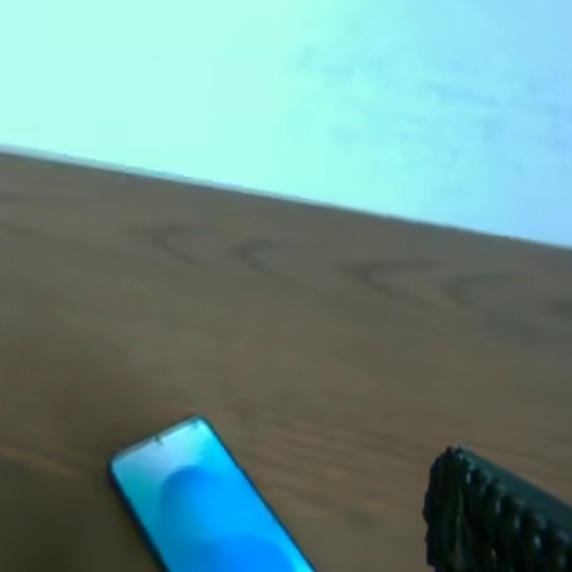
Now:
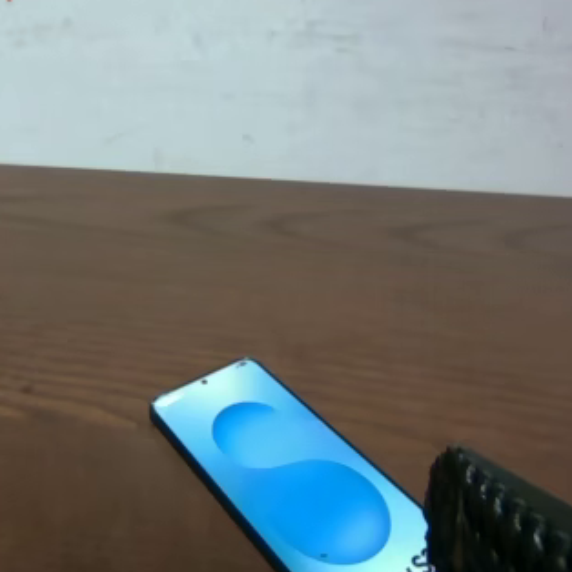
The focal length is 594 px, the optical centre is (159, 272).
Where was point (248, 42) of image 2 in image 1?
[240, 64]
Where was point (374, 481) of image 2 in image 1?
[290, 557]
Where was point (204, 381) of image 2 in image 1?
[160, 442]
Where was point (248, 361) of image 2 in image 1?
[200, 422]
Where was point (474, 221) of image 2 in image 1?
[428, 263]
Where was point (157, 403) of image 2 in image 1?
[115, 463]
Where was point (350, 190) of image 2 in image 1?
[319, 214]
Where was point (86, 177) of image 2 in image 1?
[64, 173]
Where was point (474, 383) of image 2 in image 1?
[394, 454]
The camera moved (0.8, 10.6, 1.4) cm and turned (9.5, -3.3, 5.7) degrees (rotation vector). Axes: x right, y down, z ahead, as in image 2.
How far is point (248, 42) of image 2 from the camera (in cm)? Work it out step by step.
In image 1: (240, 64)
Lens distortion: small
Corrected for the turn = (240, 64) rotated by (-9.5, 3.3, -5.7) degrees = (255, 160)
Parallax in y = 160 − 42 = 118 px
Pixels from centre = 160 − 272 = -112 px
Depth = (focal length × move down − pixels from centre × move ahead) ÷ parallax = (594 × 10.6 − (-112) × 1.4) ÷ 118 = (6296.4 − (-156.8)) ÷ 118 = 6453.2 ÷ 118 = 54.7 cm
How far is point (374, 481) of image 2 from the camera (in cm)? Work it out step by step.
In image 1: (290, 557)
Lens distortion: small
Corrected for the turn = (290, 557) rotated by (-9.5, 3.3, -5.7) degrees = (378, 677)
Parallax in y = 677 − 481 = 196 px
Pixels from centre = 677 − 272 = 405 px
Depth = (focal length × move down − pixels from centre × move ahead) ÷ parallax = (594 × 10.6 − 405 × 1.4) ÷ 196 = (6296.4 − 567) ÷ 196 = 5729.4 ÷ 196 = 29.2 cm
